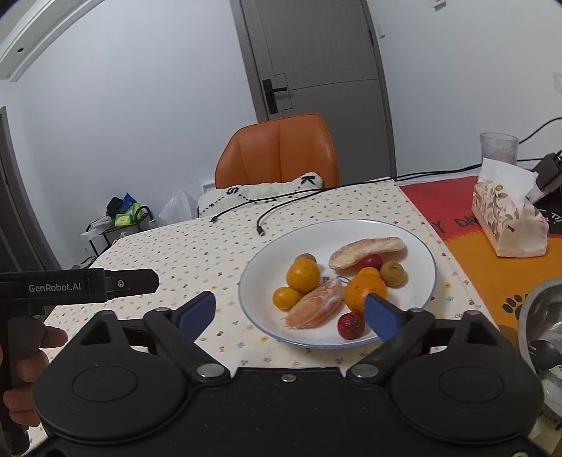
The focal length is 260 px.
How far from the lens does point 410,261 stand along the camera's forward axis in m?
0.270

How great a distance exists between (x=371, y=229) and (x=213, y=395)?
310 millimetres

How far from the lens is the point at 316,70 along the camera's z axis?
4.801ft

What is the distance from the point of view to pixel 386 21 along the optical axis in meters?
1.084

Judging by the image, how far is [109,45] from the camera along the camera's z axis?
4.135 ft

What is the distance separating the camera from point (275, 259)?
0.330 m

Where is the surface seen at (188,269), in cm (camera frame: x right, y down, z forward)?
(-16.4, 6.1, 40.4)

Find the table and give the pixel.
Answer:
[197,252]

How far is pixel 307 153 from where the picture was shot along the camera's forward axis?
86.4cm

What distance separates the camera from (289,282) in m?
0.278

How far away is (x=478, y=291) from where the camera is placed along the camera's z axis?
0.230 metres

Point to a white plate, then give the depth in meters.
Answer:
[427, 252], 0.252 meters

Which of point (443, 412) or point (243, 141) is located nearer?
point (443, 412)

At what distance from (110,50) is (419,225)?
7.507 ft

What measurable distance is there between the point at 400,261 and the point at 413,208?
0.177 meters

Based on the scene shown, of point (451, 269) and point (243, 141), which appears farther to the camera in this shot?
point (243, 141)

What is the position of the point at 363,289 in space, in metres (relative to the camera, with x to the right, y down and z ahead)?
(0.067, 0.052, 0.228)

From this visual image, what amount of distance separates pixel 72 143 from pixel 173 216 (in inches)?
50.50

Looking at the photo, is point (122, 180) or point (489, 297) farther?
point (122, 180)
